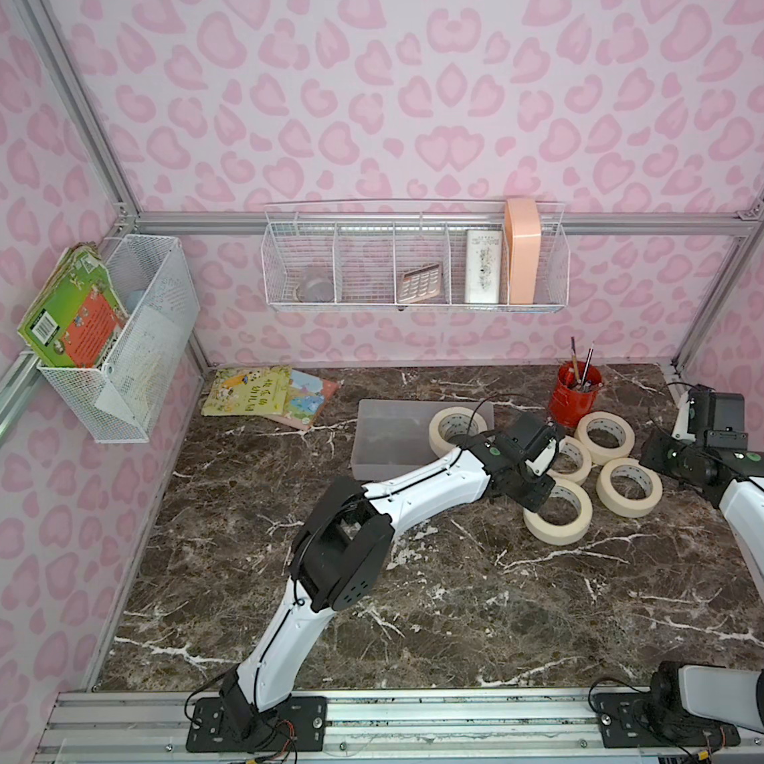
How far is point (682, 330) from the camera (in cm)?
120.4
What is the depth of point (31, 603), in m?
0.74
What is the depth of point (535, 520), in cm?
88.1
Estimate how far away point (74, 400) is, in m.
0.74
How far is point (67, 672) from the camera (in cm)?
80.4
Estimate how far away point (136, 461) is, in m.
1.01
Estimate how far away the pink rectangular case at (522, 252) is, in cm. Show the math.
Real size ≈ 18.1 cm
Edge pixels: (522, 199), (522, 304)
Size in the image = 304 - 199 = 105 px
Focal length ≈ 500 px
Distance from the camera = focal length × real size / size in the image = 500 × 18.1 / 105 = 86.2 cm
